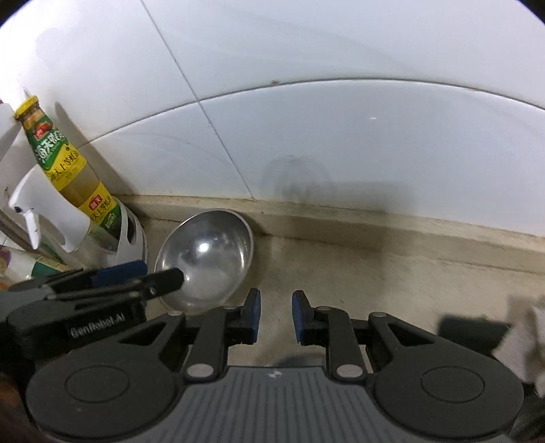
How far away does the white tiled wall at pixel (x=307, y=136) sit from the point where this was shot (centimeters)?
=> 17.7 centimeters
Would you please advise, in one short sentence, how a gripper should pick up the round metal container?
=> Grip it gently by its rim and keep it level in case there is something inside.
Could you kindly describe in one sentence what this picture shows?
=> A black gripper reaches over a beige counter by a white tiled wall, with a shiny metal container and a bottle with a green and yellow label on the left.
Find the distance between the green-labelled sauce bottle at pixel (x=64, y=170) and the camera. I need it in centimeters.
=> 23.3 centimeters
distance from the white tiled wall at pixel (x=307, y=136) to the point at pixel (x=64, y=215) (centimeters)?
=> 26.5 centimeters
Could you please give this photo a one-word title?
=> Countertop
